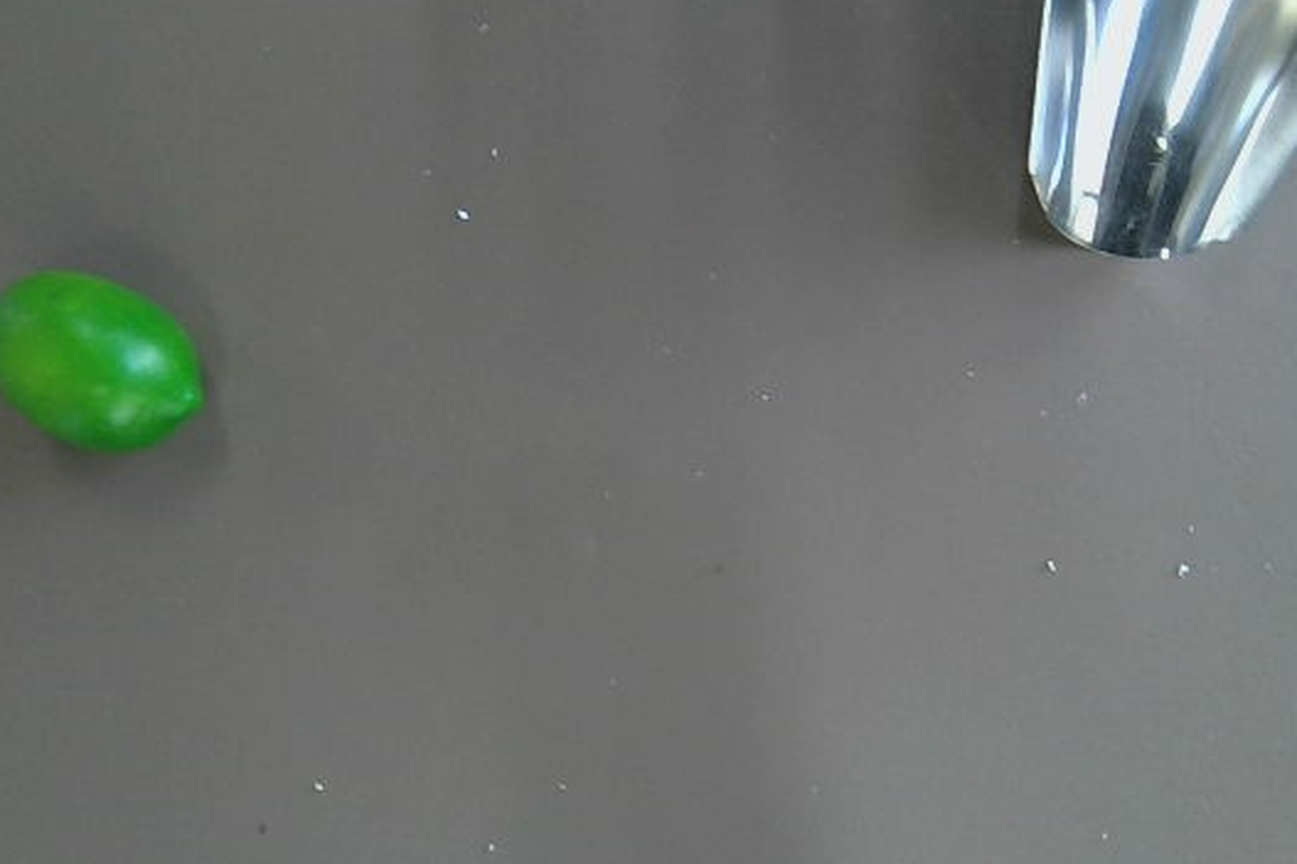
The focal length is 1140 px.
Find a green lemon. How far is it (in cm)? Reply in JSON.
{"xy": [89, 360], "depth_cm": 34.8}
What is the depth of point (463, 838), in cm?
38.2
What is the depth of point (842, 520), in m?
0.370
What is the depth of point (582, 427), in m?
0.378
